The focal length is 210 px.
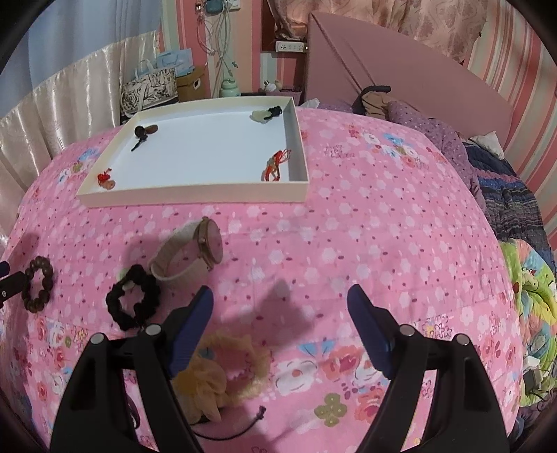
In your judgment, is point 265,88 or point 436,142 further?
point 265,88

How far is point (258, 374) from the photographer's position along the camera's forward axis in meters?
0.137

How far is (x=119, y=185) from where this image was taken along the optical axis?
259mm

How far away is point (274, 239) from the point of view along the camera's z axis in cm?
22.1

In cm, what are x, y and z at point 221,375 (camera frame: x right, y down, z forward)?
(-3.8, 9.6, 11.4)

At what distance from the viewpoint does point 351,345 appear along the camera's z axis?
0.161 metres

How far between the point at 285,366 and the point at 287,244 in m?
0.118

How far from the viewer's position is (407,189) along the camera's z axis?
26.5cm

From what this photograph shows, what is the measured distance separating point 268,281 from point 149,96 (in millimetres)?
879

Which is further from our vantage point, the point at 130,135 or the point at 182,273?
the point at 130,135

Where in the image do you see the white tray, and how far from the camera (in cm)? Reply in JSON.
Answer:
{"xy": [194, 198], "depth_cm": 23.5}

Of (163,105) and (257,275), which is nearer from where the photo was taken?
(257,275)

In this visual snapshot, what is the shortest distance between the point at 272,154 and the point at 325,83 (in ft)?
2.987

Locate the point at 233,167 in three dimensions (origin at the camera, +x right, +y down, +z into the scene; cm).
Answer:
(-6.2, -8.4, 28.0)

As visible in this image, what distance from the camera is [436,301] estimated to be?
0.179 m

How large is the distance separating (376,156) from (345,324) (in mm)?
250

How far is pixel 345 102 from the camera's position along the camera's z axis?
3.220 ft

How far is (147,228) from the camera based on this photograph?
22.1 cm
